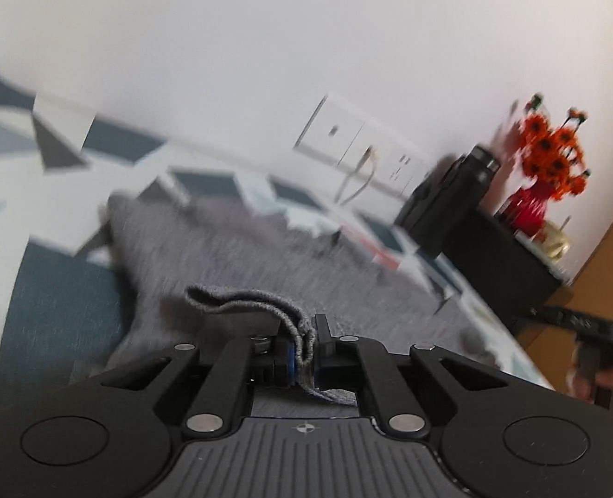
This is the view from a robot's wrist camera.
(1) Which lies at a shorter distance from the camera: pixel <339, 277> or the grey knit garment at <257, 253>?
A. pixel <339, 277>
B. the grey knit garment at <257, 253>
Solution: B.
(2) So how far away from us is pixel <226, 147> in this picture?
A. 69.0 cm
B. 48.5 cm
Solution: B.
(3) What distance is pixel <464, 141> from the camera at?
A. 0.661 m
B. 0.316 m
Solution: A.
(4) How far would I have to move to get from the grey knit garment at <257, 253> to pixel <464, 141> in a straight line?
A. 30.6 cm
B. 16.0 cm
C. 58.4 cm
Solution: C.
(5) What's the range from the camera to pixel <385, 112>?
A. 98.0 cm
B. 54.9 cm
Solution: B.
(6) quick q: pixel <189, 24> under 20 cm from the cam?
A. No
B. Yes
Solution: A.
